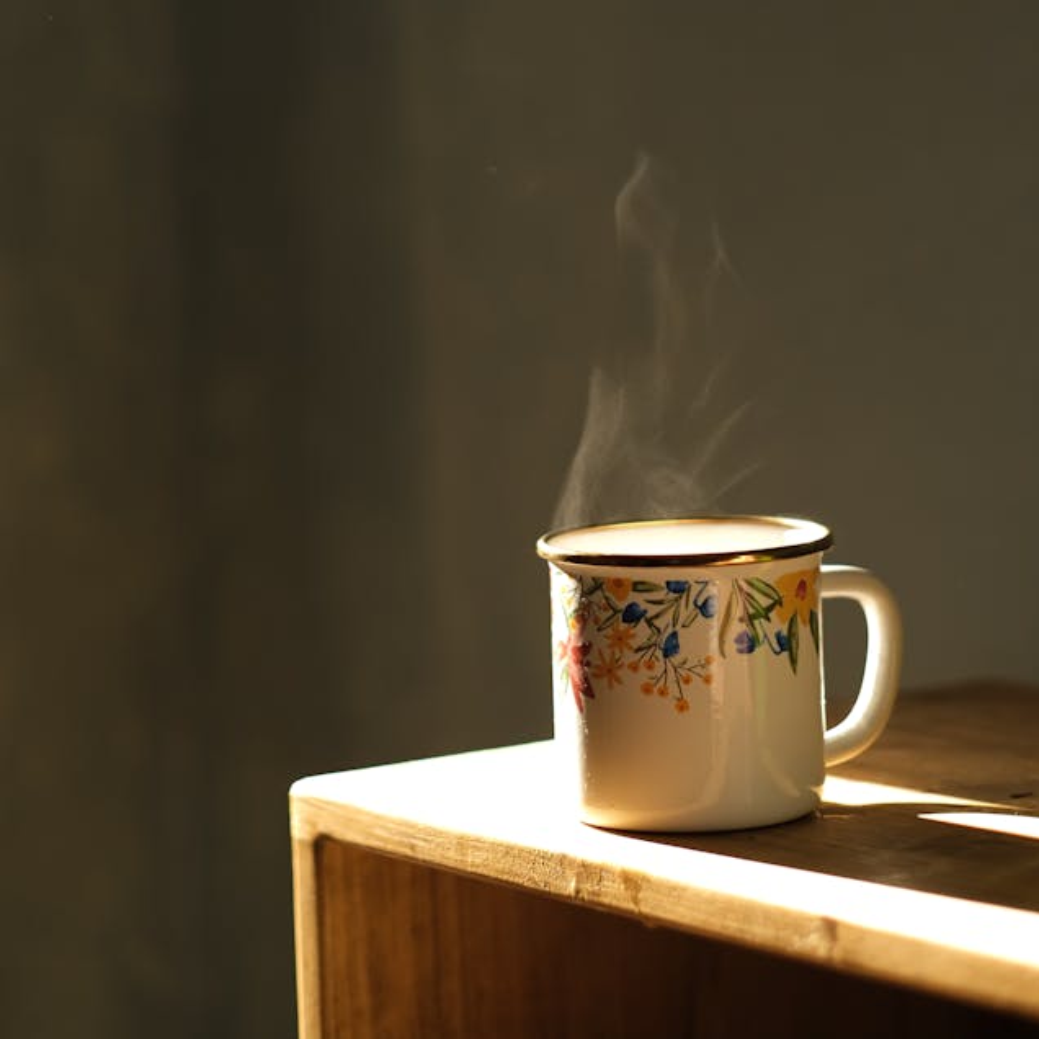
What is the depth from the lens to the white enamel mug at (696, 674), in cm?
135.5
